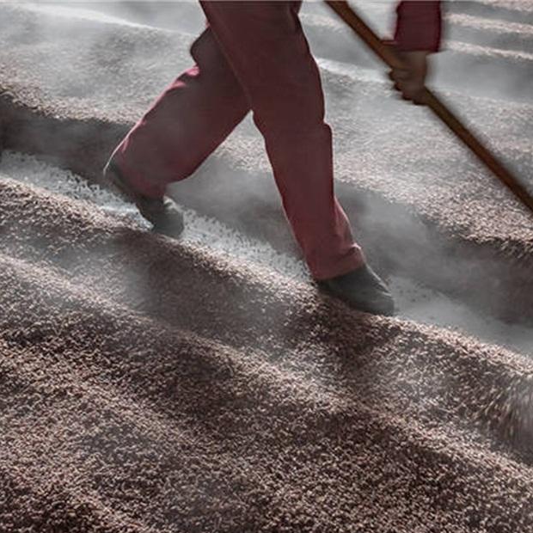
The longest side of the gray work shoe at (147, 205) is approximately 0.3 meters.
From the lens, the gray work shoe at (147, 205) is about 3.2 meters away.
